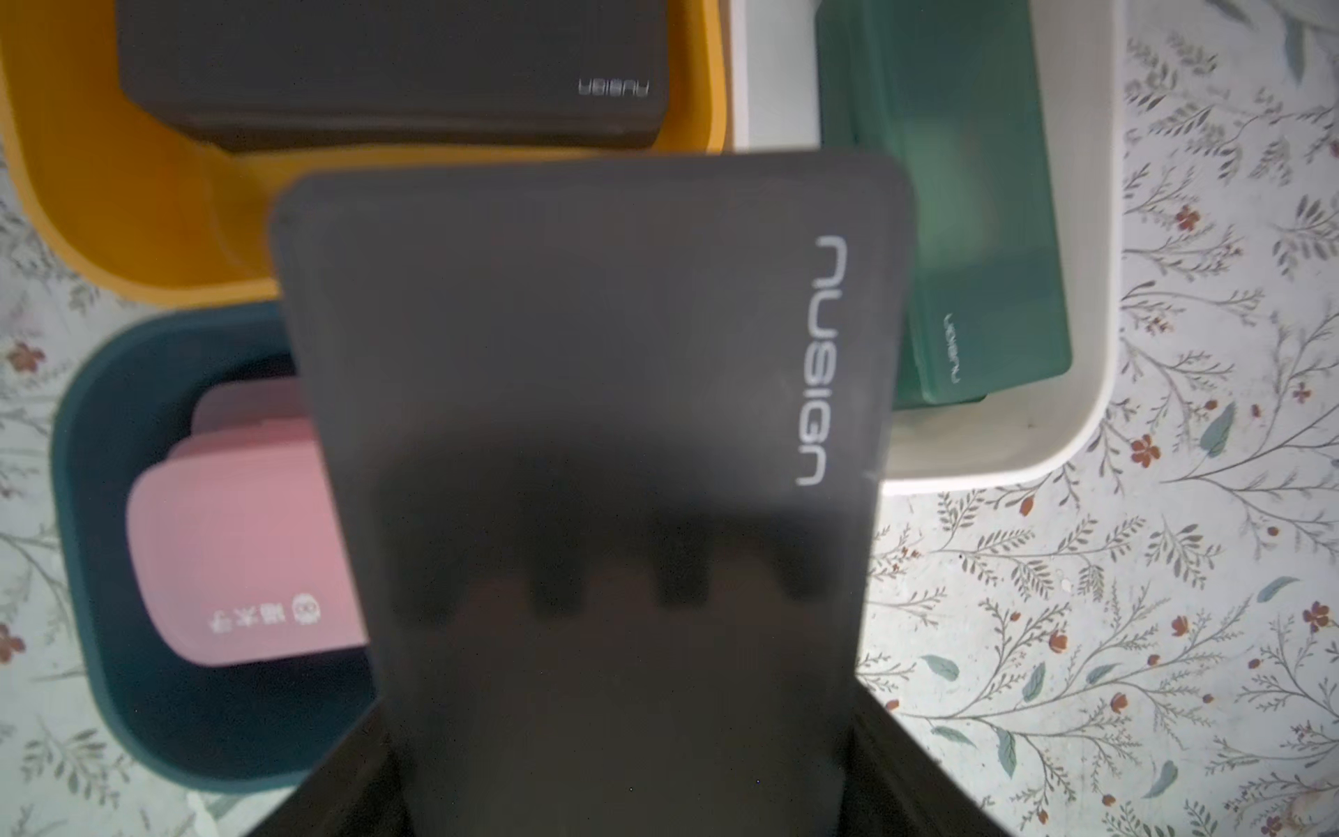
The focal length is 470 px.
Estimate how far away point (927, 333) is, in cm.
19.5
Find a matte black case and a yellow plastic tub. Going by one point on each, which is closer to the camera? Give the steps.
Matte black case: pixel (258, 74), depth: about 16.2 cm
Yellow plastic tub: pixel (150, 207), depth: about 18.8 cm
Compare the depths: 16.2 < 18.8
Closer: matte black case
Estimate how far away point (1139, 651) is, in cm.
27.1
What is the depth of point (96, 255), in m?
0.165
